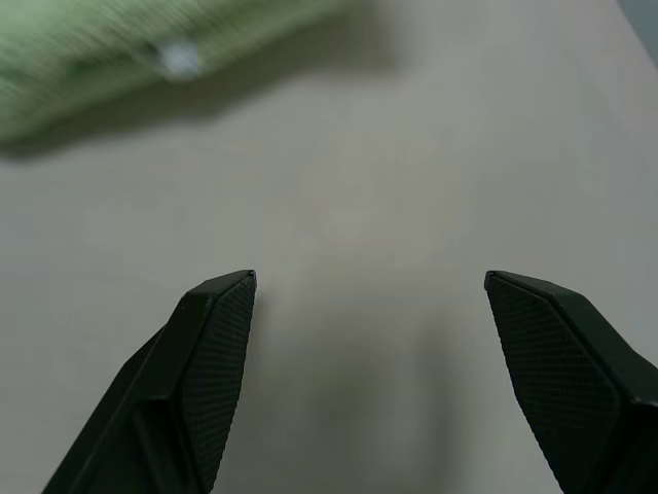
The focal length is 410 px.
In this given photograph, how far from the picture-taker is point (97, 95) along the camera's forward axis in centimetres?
11.2

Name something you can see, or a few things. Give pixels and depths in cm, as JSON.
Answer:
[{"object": "small white tag", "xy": [177, 58], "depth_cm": 11.6}]

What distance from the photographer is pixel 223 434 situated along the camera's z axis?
7.7cm

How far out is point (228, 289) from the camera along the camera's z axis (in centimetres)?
8.3

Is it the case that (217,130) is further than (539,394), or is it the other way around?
(217,130)

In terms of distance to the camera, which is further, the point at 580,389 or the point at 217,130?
the point at 217,130

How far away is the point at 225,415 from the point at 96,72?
0.314 feet

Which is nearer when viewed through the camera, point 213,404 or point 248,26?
point 213,404

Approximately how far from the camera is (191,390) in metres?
0.06

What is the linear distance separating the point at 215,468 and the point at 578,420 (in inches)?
2.47

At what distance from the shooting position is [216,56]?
123 millimetres

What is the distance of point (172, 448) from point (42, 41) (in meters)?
0.10

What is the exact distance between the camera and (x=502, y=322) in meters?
0.10

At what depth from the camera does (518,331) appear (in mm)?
87

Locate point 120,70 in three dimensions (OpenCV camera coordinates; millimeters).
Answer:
(-58, -49, 111)

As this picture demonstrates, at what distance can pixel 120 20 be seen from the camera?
10.9 centimetres

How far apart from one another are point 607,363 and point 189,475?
0.07 m

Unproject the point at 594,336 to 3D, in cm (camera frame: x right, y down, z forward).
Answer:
(4.4, 1.4, 6.6)
